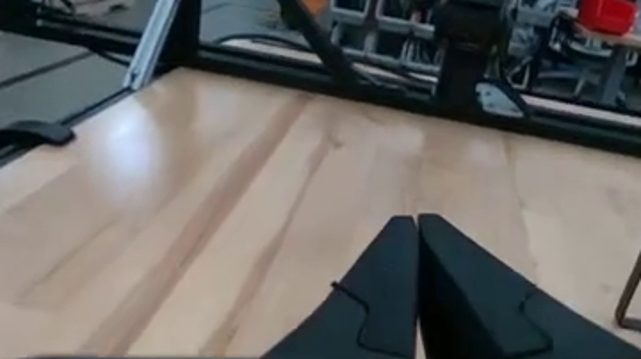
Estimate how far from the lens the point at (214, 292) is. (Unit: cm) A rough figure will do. ~36 centimeters
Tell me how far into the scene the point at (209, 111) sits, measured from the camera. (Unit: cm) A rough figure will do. ~63 centimeters
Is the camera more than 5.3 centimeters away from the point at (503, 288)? yes
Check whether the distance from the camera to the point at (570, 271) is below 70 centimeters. yes
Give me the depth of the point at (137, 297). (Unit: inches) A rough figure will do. ~14 inches
